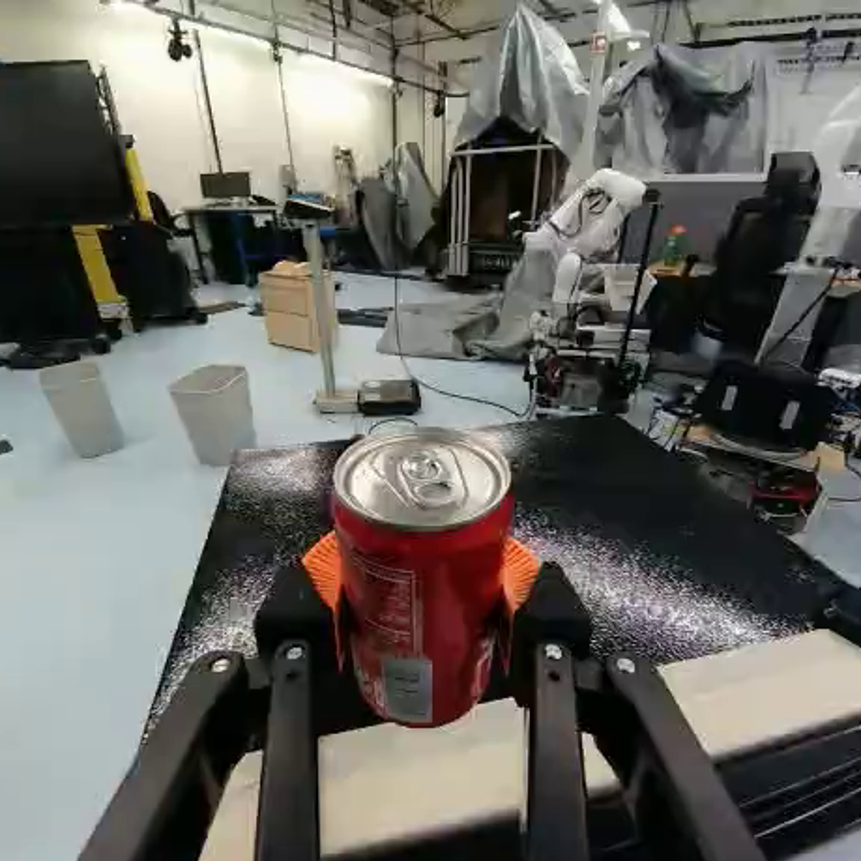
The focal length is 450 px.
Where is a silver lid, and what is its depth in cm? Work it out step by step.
Position in the image: (423, 478)
Edges: (334, 479), (510, 479)
Size in pixels = 510 - 334 = 176 px
Physical size ≈ 5.3 cm
Depth = focal length * physical size / size in pixels = 450 * 5.3 / 176 = 13.6 cm
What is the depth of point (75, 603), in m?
1.362
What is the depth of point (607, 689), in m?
0.119
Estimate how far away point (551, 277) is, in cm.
268.9
